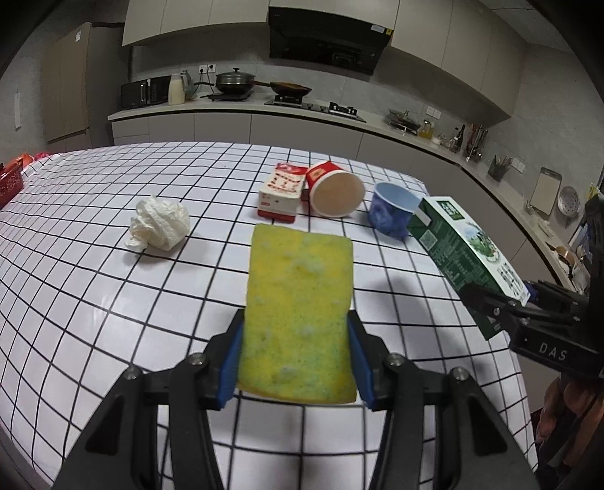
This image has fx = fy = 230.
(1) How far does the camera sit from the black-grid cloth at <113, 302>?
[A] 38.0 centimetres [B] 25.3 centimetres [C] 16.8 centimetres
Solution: C
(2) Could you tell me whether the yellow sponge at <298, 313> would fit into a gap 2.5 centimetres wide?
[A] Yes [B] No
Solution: B
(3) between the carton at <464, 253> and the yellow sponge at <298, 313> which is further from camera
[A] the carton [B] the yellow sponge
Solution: A
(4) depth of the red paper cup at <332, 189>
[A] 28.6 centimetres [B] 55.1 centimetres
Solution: A
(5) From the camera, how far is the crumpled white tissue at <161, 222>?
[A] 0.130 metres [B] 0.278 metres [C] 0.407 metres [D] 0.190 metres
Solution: D
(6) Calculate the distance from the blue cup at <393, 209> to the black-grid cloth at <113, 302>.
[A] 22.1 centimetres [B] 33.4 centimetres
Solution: B
